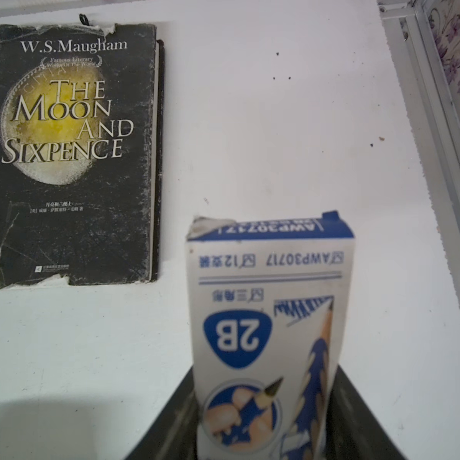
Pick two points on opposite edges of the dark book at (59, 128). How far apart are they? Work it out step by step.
Real size ≈ 20.9 cm
Edges: (55, 276), (63, 26)
Apparent size = sqrt((63 - 55)^2 + (276 - 26)^2) = 250 px
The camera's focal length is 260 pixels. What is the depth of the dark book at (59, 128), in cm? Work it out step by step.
Distance = focal length * real size / apparent size = 260 * 20.9 / 250 = 21.7 cm
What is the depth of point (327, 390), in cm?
7.7
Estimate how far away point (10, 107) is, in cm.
22.2
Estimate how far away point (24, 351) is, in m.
0.207
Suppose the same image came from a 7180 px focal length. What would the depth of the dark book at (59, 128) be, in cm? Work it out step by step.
Distance = focal length * real size / apparent size = 7180 * 20.9 / 250 = 600.2 cm
